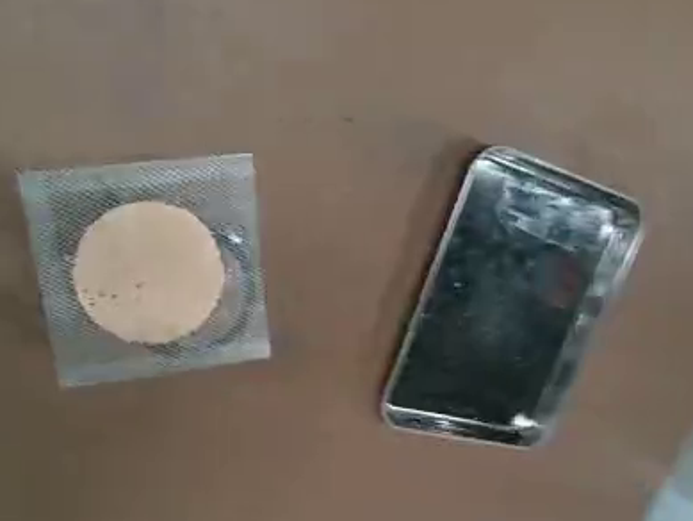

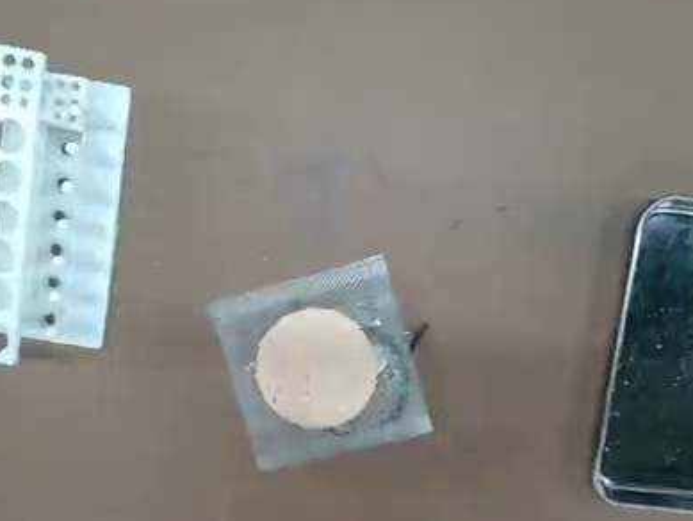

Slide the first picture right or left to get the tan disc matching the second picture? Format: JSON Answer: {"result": "right"}
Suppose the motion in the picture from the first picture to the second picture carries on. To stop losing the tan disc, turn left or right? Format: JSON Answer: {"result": "right"}
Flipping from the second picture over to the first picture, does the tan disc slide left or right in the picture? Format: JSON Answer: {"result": "left"}
